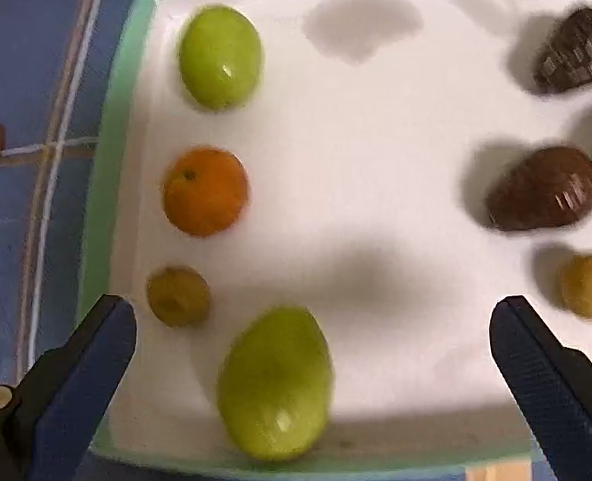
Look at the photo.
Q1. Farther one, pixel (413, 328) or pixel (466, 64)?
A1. pixel (466, 64)

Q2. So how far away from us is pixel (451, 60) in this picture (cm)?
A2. 19.7cm

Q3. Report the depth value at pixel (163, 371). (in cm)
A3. 18.3cm

